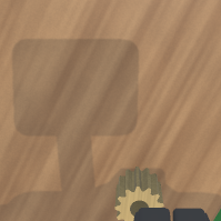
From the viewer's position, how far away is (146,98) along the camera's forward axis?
21.5 cm

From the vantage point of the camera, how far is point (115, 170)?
0.739ft

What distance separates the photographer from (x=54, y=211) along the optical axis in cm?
23.3

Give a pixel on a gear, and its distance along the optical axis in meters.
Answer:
(137, 190), 0.204 meters

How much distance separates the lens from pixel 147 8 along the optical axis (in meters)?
0.20

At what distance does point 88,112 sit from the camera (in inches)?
8.57
